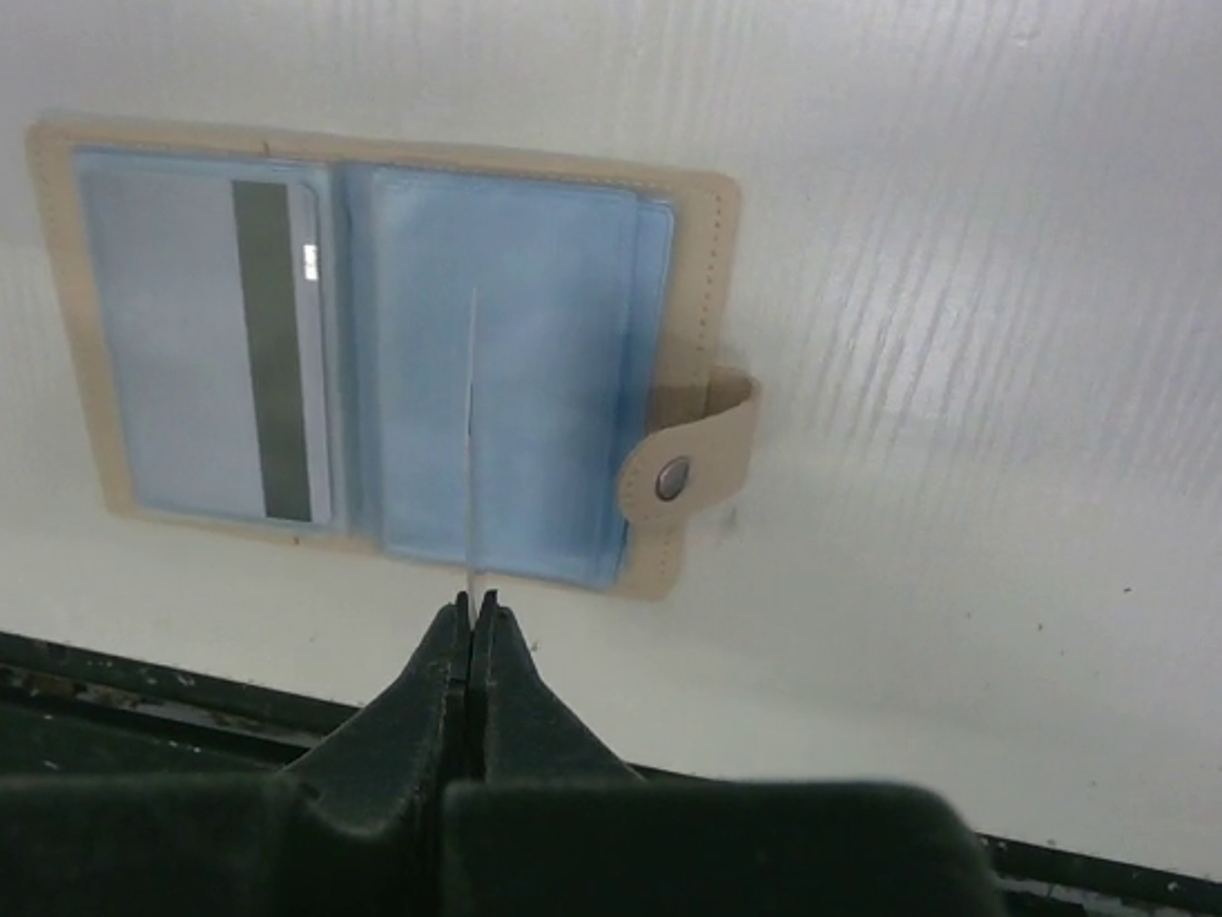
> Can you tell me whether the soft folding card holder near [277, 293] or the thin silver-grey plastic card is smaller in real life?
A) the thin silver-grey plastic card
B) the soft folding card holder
A)
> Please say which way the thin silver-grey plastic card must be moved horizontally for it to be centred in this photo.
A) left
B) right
B)
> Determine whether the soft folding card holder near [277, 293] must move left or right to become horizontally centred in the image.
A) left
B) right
B)
